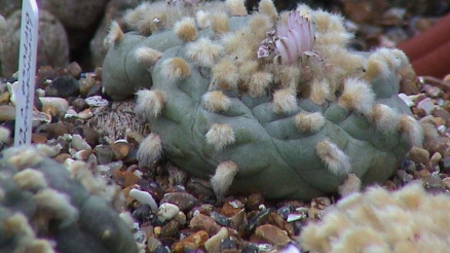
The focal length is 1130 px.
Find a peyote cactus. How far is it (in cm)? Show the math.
Location: (260, 95)
Edges: (109, 48), (417, 144)
Span in the image = sqrt((417 - 109)**2 + (144 - 48)**2) = 323 px
Physical span ~ 9.6 cm
Distance from the camera = focal length * physical span / span in the image = 1130 * 9.6 / 323 = 33.6 cm
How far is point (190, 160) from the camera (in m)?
0.336
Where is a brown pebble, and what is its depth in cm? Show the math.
Location: (271, 235)
Edges: (255, 230), (290, 240)
Span in the image = sqrt((290 - 255)**2 + (240 - 230)**2) = 36 px
Physical span ~ 1.0 cm
Distance from the camera = focal length * physical span / span in the image = 1130 * 1.0 / 36 = 31.4 cm
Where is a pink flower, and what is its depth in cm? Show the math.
Location: (290, 39)
Edges: (258, 57), (312, 26)
Span in the image = sqrt((312 - 258)**2 + (57 - 26)**2) = 62 px
Physical span ~ 1.8 cm
Distance from the camera = focal length * physical span / span in the image = 1130 * 1.8 / 62 = 32.8 cm
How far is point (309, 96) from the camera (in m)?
0.337
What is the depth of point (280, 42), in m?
0.331
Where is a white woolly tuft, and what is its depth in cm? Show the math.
Location: (55, 206)
Edges: (35, 193), (76, 219)
Span in the image = sqrt((76 - 35)**2 + (219 - 193)**2) = 49 px
Physical span ~ 1.1 cm
Distance from the camera = focal length * physical span / span in the image = 1130 * 1.1 / 49 = 25.4 cm
